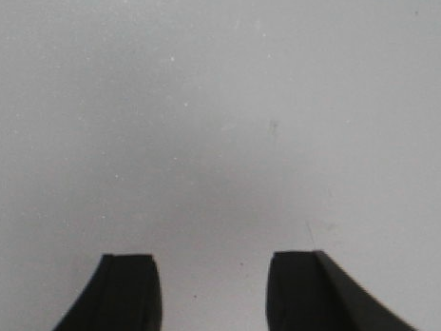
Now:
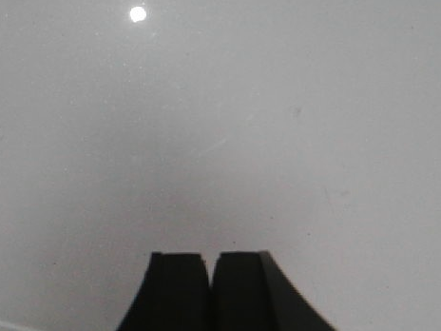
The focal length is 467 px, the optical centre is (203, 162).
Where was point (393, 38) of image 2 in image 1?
[394, 27]
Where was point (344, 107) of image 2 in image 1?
[333, 119]
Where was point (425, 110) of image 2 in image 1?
[432, 120]
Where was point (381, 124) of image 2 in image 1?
[378, 139]
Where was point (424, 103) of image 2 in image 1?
[431, 111]
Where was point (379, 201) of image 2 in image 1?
[375, 238]
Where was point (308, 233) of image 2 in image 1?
hidden
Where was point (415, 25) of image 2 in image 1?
[422, 9]
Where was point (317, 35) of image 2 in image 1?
[300, 24]
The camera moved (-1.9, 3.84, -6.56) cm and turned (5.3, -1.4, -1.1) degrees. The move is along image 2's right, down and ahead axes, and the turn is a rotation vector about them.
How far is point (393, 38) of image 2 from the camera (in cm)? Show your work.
Match in image 1: (394, 27)
Lens distortion: small
Without the rotation = (394, 27) rotated by (-5.3, 1.4, 1.1) degrees = (405, 75)
Parallax in y = 75 - 38 = 37 px
Pixels from centre = 75 - 162 = -87 px
Depth = (focal length · move down - pixels from centre · move ahead) / parallax = (467 · 3.84 - (-87) · (-6.56)) / 37 = (1793.28 - 570.72) / 37 = 1222.56 / 37 = 33.0 cm
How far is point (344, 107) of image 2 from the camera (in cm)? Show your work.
Match in image 1: (333, 119)
Lens distortion: small
Without the rotation = (333, 119) rotated by (-5.3, 1.4, 1.1) degrees = (345, 165)
Parallax in y = 165 - 107 = 58 px
Pixels from centre = 165 - 162 = 3 px
Depth = (focal length · move down - pixels from centre · move ahead) / parallax = (467 · 3.84 - 3 · (-6.56)) / 58 = (1793.28 - (-19.68)) / 58 = 1812.96 / 58 = 31.3 cm
